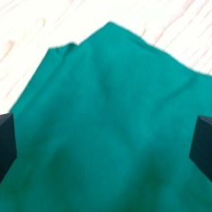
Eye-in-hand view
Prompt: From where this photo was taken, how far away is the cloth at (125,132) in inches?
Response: Around 5.2 in

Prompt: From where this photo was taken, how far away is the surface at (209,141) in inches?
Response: Around 3.4 in

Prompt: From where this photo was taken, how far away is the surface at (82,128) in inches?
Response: Around 5.2 in

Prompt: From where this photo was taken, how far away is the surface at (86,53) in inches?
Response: Around 6.5 in

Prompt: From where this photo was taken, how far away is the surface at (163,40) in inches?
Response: Around 7.3 in

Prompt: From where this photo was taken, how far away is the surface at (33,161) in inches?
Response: Around 4.9 in

